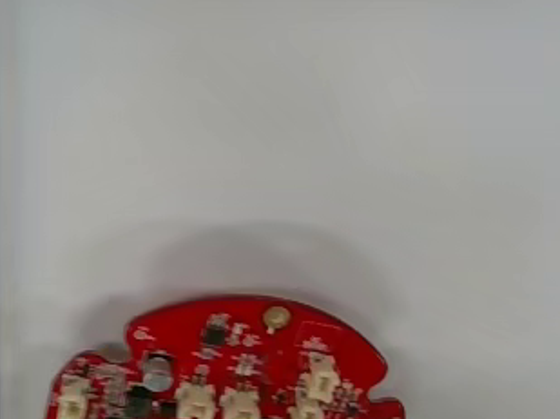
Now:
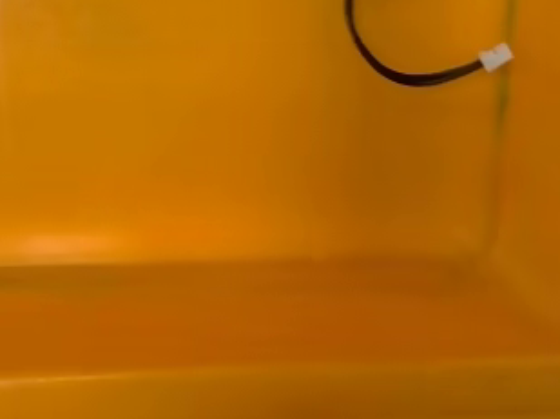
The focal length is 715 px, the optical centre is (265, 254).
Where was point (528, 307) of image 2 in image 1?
out of view
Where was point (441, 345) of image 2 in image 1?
out of view
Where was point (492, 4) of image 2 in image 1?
out of view
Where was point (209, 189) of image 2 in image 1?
out of view
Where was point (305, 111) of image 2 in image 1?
out of view
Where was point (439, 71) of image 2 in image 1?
out of view
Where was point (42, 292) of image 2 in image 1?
out of view
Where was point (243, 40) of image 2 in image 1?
out of view
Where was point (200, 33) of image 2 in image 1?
out of view
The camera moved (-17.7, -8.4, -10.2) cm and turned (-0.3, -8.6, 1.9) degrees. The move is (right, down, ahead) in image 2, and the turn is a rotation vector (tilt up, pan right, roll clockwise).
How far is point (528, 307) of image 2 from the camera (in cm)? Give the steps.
Same point in image 1: out of view, so can't triangulate
Depth by eye ≈ 20.4 cm
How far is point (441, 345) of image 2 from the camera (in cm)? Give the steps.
Same point in image 1: out of view, so can't triangulate
Depth by eye ≈ 18.4 cm
